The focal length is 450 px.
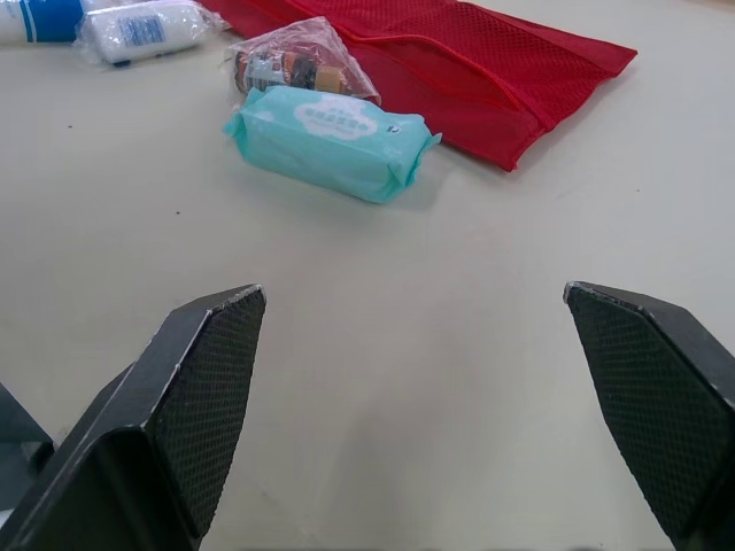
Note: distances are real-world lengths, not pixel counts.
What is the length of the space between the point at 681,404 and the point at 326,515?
88 millimetres

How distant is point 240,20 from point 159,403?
330 millimetres

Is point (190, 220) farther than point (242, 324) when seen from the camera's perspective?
Yes

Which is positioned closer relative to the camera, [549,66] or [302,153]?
[302,153]

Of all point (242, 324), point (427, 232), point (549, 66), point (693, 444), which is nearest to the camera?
point (693, 444)

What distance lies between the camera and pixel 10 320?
6.13 inches

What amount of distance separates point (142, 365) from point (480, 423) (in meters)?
0.099

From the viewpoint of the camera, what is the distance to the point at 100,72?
0.275m

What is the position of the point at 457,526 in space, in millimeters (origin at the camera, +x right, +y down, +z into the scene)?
(23, 64, 114)

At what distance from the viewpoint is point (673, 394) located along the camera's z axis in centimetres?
6.6

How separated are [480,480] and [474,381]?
0.030 meters

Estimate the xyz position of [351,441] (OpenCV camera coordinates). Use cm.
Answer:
(-0.5, 4.8, 12.9)

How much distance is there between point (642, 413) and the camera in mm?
74

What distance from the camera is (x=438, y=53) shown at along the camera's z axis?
0.263 meters

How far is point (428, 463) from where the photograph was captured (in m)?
0.125

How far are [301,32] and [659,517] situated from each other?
10.84 inches

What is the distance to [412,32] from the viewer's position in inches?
11.86

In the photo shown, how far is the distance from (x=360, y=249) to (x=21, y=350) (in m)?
0.125

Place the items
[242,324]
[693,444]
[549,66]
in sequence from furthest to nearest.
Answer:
1. [549,66]
2. [242,324]
3. [693,444]

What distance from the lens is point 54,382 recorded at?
0.466ft

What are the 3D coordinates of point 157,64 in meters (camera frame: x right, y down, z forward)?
(-0.136, -0.136, 0.283)

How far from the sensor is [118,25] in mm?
273

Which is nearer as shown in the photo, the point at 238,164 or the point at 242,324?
the point at 242,324
